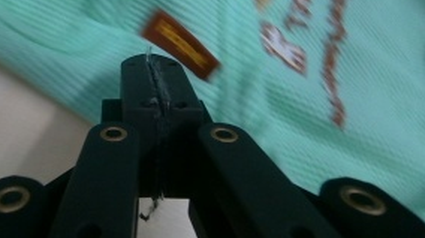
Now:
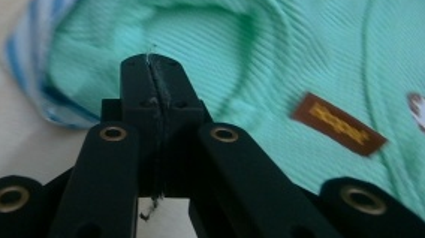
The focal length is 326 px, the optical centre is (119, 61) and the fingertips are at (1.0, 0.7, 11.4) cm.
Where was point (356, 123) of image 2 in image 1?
[197, 44]
